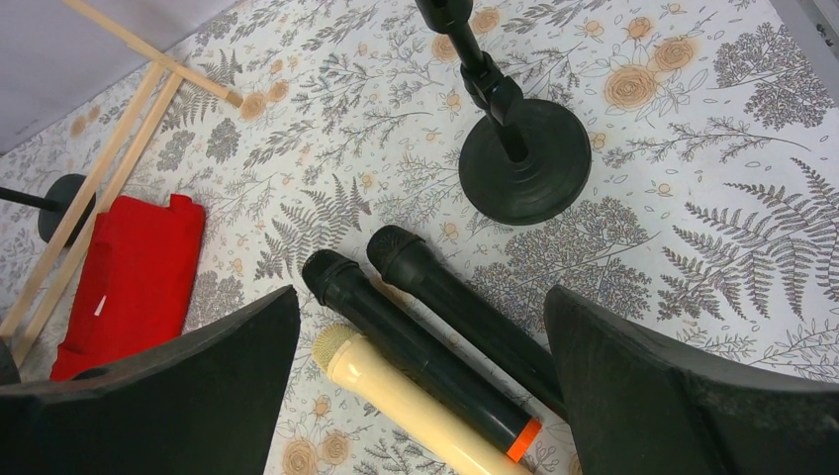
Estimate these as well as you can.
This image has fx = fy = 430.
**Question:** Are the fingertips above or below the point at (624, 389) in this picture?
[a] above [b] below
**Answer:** a

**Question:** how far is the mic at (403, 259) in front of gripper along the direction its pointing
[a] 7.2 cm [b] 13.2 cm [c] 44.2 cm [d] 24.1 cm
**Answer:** b

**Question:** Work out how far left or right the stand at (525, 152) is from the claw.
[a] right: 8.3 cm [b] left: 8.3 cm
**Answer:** a

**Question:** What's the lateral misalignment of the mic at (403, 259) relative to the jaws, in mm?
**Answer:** Left: 16 mm.

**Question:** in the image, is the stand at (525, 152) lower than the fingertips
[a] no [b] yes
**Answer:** a

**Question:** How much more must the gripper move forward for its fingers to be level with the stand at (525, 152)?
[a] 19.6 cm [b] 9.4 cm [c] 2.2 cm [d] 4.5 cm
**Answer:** a

